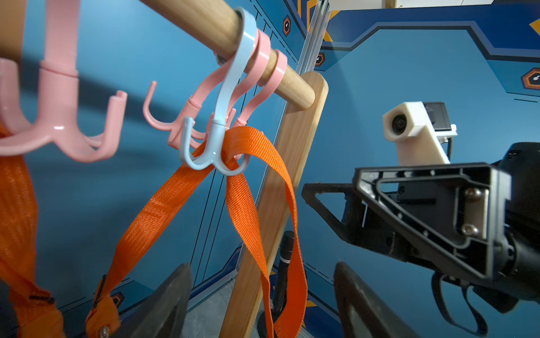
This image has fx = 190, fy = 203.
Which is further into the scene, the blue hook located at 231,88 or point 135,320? Probably the blue hook located at 231,88.
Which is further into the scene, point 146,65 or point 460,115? Probably point 460,115.
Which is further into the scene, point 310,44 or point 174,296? Probably point 310,44.
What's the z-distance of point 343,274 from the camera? Looks like 87 millimeters.
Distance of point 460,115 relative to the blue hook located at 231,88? roughly 615 millimeters
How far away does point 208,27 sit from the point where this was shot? 106 millimeters or so.
